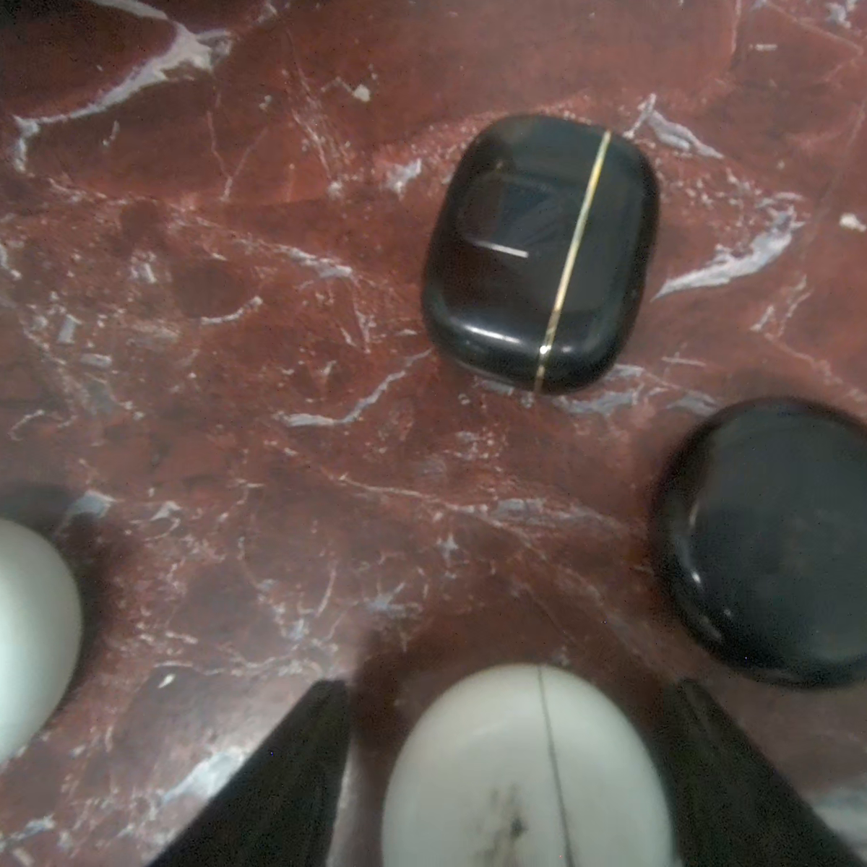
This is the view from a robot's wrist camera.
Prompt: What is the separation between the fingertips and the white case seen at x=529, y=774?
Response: approx. 0.7 in

